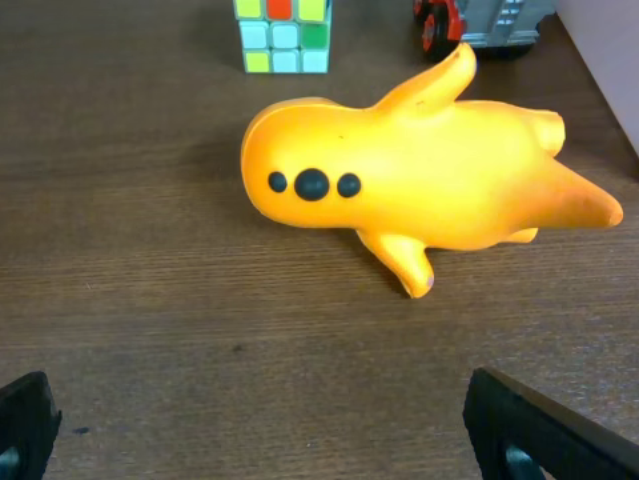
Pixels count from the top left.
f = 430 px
From this camera angle, which side of the multicoloured cube puzzle should you avoid searching to find the glossy yellow-orange rubber toy animal: right or left?
Answer:
left
If this photo were flipped horizontally, which side of the glossy yellow-orange rubber toy animal would the multicoloured cube puzzle appear on, right or left?
Answer:
right
If the two were slid sideways, each keeping its distance from the camera, until they overlapped in the picture, which of the glossy yellow-orange rubber toy animal or the multicoloured cube puzzle would be partly hidden?
Answer:
the multicoloured cube puzzle
Someone ordered these by distance from the lens, farthest first: the multicoloured cube puzzle, then the glossy yellow-orange rubber toy animal. Is that wrong or correct?
Answer:
correct
